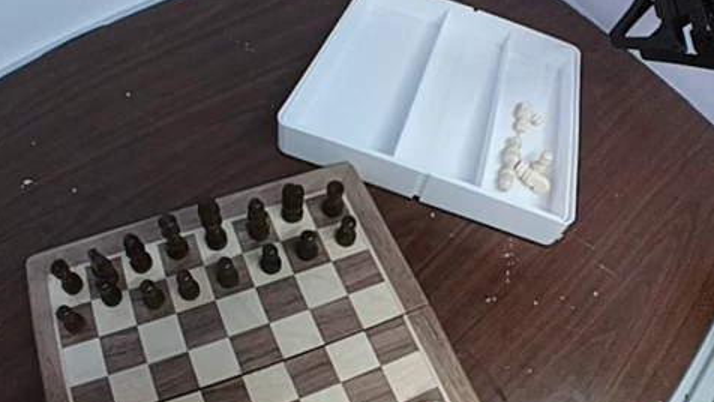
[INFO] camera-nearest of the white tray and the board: board
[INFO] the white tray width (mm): 274
